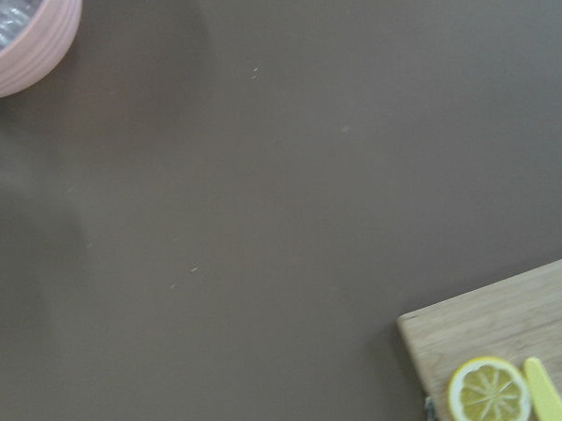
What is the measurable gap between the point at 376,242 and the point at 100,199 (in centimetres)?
23.5

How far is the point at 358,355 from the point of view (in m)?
0.34

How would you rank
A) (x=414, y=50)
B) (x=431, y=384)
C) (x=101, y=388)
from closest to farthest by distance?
(x=431, y=384)
(x=101, y=388)
(x=414, y=50)

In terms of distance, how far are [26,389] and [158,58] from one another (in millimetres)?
301

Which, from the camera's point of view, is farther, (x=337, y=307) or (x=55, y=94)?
(x=55, y=94)

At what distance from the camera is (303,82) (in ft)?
1.24

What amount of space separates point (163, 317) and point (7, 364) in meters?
0.14

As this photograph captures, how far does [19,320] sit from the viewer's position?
360 mm

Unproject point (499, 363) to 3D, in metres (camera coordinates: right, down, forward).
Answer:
(0.159, 0.112, 0.318)

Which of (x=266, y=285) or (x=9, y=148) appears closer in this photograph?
(x=266, y=285)

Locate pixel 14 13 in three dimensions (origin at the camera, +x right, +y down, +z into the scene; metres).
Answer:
(-0.195, -0.144, 0.316)

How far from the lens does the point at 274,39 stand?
384 millimetres

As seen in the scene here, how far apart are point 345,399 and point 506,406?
11.6cm

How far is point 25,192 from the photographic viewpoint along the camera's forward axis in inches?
14.75

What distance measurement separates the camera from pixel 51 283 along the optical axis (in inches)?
14.29

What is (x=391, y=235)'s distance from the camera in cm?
35.6

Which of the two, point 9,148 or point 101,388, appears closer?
point 101,388

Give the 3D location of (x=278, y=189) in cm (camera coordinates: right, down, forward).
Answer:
(-0.2, -1.8, 36.5)

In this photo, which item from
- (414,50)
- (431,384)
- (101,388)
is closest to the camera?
(431,384)

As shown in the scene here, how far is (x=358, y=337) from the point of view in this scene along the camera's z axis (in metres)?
0.35

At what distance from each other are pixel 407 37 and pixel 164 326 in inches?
12.60

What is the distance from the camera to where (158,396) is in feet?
1.14

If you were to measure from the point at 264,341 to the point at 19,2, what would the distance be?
0.32 metres
